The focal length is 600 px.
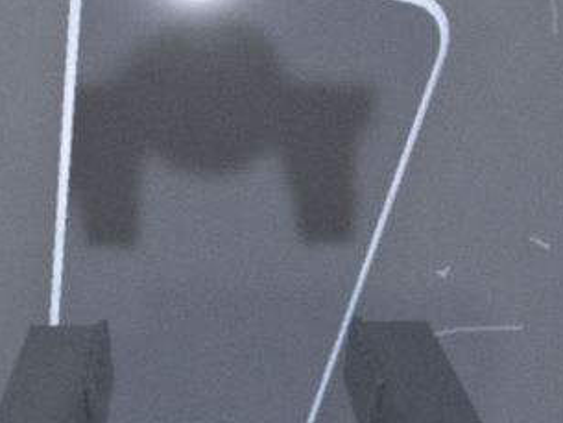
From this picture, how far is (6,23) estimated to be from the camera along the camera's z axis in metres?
0.11

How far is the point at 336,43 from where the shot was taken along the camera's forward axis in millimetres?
115

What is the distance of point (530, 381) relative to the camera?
17.5 cm

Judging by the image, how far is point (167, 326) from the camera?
0.462ft

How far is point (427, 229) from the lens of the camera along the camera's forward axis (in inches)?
5.79

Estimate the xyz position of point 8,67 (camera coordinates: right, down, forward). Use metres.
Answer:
(-0.055, -0.029, 0.117)

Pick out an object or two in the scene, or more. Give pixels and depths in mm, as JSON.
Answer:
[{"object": "phone", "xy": [226, 198], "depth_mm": 127}]

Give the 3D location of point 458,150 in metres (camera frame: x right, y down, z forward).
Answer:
(0.039, -0.013, 0.138)

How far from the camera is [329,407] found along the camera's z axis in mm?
171

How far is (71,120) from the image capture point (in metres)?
0.12

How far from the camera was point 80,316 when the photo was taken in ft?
0.45
